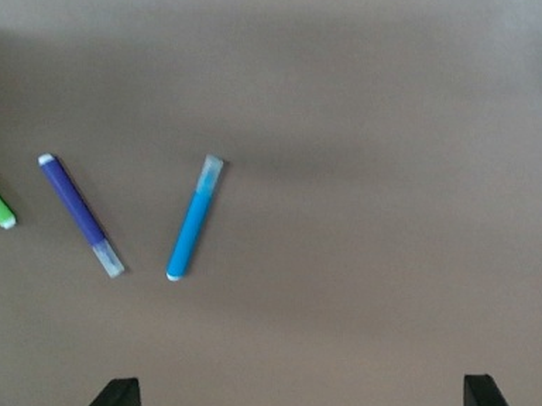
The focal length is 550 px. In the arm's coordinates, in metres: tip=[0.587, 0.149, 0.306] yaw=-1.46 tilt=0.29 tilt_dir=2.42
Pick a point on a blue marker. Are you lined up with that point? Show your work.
Blue marker: at (192, 219)
Spot straight below the gripper: (402, 147)
Error right in the picture ≈ -0.189 m
Error up in the picture ≈ -0.072 m
Picture right, in the arm's axes = (cos(yaw), sin(yaw)) = (cos(-1.46), sin(-1.46)) = (0.111, -0.994)
Picture up, in the arm's axes = (-sin(yaw), cos(yaw)) = (0.994, 0.111)
Move = error right × picture right + error up × picture up = -0.189 × (0.111, -0.994) + (-0.072) × (0.994, 0.111) = (-0.093, 0.180) m
Target = tip + move = (0.587, 0.149) + (-0.093, 0.180) = (0.494, 0.329) m
Distance to move = √((-0.093)² + 0.180²) = 0.203 m
Lined up (within 0.02 m)? 0.203 ≥ 0.02, so no
